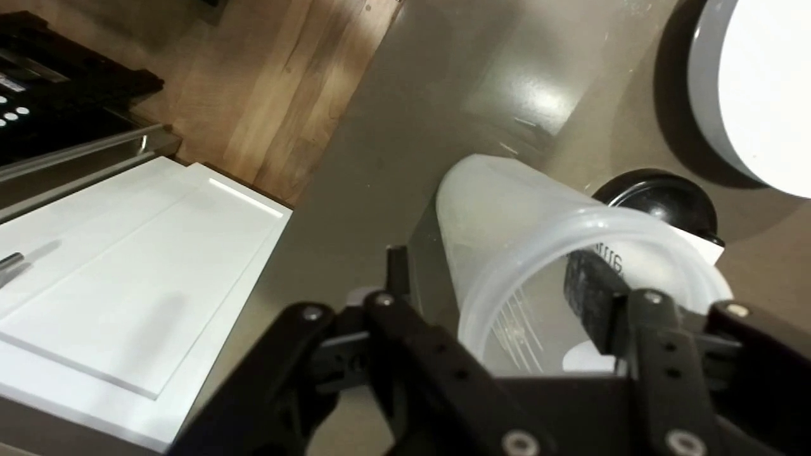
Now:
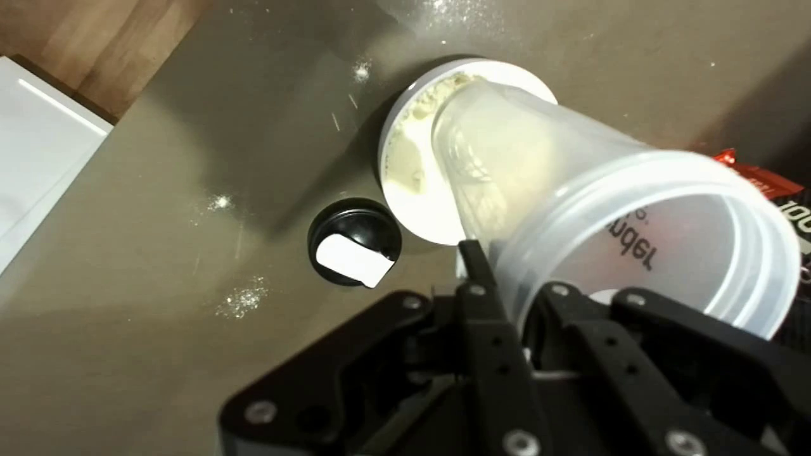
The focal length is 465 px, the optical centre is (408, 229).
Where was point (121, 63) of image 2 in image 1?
[287, 150]
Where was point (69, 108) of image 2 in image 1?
[249, 198]
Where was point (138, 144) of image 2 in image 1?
[363, 142]
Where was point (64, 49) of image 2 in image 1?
[240, 148]
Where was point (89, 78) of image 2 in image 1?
[262, 171]
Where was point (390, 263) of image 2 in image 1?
[722, 251]
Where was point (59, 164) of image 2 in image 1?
[249, 246]
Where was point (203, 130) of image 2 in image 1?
[436, 108]
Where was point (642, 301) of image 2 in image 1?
on the gripper
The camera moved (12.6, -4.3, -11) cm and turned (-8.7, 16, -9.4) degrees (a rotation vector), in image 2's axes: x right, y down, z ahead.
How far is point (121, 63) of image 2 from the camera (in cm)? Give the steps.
In image 1: (287, 150)
Lens distortion: small
With the camera's turn undone = (287, 150) rotated by (8.7, -16, 9.4) degrees = (148, 26)
Parallax in y = 26 - 63 = -37 px
Pixels from centre = 26 - 229 = -203 px
Depth = (focal length · move down - pixels from centre · move ahead) / parallax = (465 · (-4.3) - (-203) · (-11)) / (-37) = (-1999.5 - 2233) / (-37) = -4232.5 / (-37) = 114.4 cm
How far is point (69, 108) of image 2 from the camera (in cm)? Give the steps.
In image 1: (249, 198)
Lens distortion: small
With the camera's turn undone = (249, 198) rotated by (8.7, -16, 9.4) degrees = (92, 72)
Parallax in y = 72 - 108 = -36 px
Pixels from centre = 72 - 229 = -157 px
Depth = (focal length · move down - pixels from centre · move ahead) / parallax = (465 · (-4.3) - (-157) · (-11)) / (-36) = (-1999.5 - 1727) / (-36) = -3726.5 / (-36) = 103.5 cm
